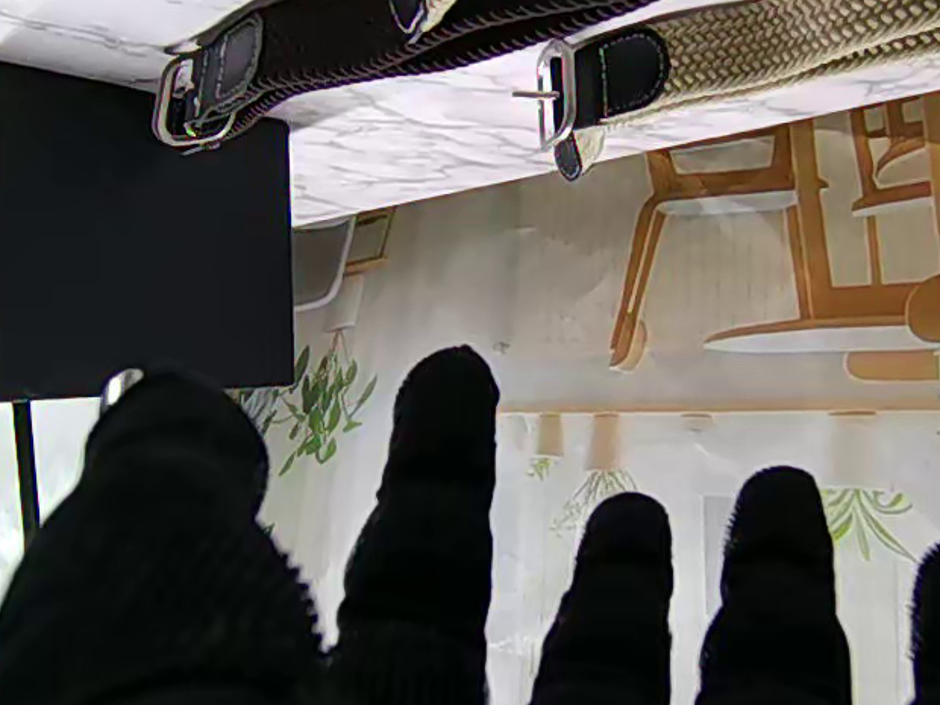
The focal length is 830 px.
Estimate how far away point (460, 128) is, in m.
0.477
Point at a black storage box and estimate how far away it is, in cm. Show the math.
Position in the image: (96, 238)
Edges: (95, 82), (104, 385)
Apparent size = √((104 − 95)² + (385 − 82)²) = 303 px
Real size ≈ 13.8 cm
Distance = focal length × real size ÷ apparent size = 830 × 13.8 ÷ 303 = 37.8 cm
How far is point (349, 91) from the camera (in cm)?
41.0
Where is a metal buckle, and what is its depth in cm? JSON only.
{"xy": [555, 90], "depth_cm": 36.0}
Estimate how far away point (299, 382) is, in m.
0.968
